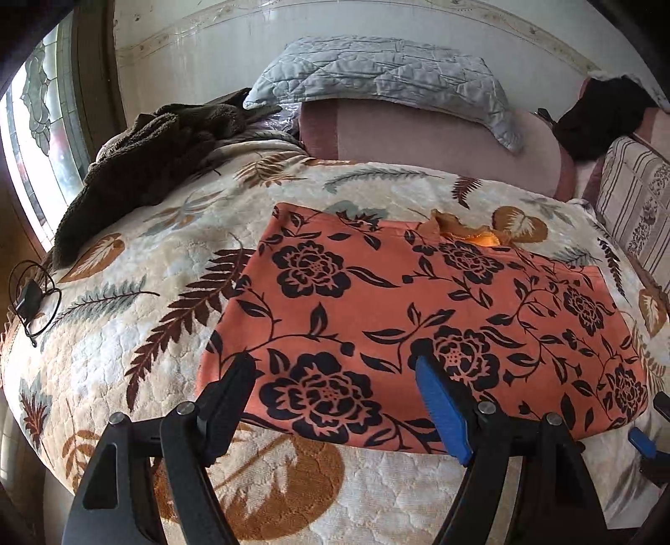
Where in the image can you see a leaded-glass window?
(38, 125)

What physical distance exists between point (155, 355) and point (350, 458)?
186mm

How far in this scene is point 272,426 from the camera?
0.488 feet

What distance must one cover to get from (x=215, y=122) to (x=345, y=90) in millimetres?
319

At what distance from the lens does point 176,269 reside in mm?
251

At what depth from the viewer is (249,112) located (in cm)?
55.6

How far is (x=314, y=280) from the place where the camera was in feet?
0.764

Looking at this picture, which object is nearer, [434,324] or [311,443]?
[311,443]

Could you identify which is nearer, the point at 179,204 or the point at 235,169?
the point at 179,204

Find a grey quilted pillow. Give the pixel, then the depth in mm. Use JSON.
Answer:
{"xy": [377, 71], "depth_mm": 374}

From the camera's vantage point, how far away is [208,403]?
73 mm

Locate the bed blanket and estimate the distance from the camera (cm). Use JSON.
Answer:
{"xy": [125, 369], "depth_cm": 17.4}

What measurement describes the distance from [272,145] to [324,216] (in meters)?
0.360

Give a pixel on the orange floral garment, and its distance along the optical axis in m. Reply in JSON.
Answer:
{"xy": [398, 319], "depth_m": 0.206}

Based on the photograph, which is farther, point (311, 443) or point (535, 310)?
point (535, 310)

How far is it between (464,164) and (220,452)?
0.665 metres

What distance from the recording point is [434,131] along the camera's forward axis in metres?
0.476

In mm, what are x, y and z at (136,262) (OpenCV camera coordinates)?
(-271, -35, 277)

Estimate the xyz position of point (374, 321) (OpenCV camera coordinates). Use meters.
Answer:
(0.033, 0.027, 0.204)

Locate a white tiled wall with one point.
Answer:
(234, 38)

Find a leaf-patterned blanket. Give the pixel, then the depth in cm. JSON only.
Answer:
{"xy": [125, 272], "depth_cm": 26.6}

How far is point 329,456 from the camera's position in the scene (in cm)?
14.8

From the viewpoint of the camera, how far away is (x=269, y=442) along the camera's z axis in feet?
0.500
